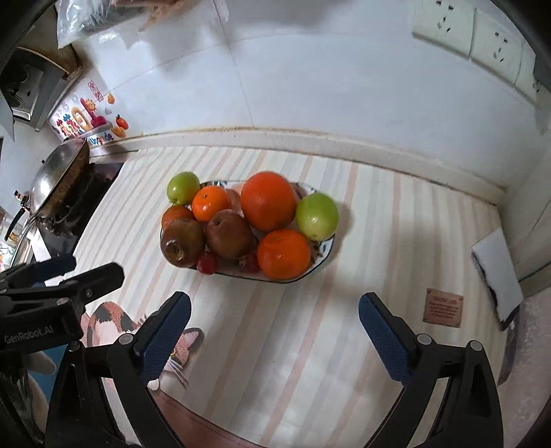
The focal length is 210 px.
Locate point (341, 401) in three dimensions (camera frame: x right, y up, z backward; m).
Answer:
(0.082, -0.204, -0.191)

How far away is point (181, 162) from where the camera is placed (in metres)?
0.448

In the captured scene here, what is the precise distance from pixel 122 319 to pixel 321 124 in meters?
0.494

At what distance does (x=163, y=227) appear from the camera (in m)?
0.295

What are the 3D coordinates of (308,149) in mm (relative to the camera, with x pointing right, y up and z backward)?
(64, 161, -377)

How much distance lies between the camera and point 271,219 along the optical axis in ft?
0.854

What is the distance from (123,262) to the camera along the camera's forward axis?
1.128 ft

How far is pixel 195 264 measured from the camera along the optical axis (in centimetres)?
26.8

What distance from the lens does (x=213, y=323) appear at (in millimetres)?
267

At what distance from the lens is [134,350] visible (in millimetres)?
61

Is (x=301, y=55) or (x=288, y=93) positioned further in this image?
(x=288, y=93)

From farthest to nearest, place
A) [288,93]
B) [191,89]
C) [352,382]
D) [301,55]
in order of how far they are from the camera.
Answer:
[191,89], [288,93], [301,55], [352,382]

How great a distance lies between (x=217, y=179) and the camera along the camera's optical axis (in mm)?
396

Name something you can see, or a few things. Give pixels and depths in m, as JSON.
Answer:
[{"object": "patterned plate", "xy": [329, 250], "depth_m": 0.260}, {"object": "small brown label", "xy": [442, 306], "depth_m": 0.216}]

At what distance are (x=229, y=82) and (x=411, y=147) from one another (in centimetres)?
33.7

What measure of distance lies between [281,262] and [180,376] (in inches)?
8.77

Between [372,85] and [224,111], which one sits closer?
[372,85]

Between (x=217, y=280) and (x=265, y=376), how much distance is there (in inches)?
5.91
